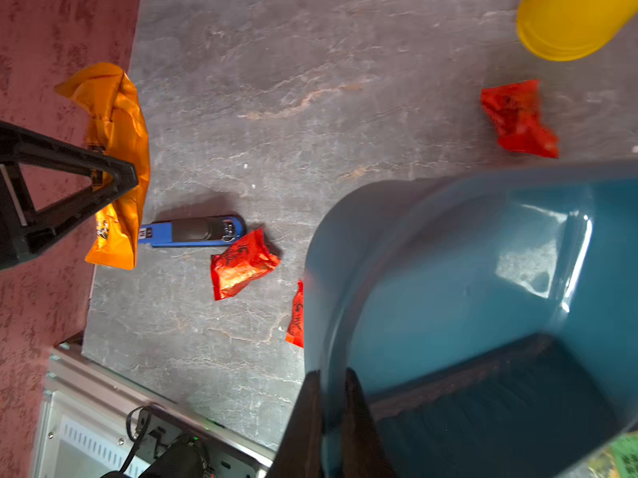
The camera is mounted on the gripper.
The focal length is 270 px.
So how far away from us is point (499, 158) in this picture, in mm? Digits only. 282
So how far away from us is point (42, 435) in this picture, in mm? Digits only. 485
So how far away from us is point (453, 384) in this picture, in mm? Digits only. 167
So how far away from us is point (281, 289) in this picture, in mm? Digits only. 357
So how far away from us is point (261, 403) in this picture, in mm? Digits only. 366
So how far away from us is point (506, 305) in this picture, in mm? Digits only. 172
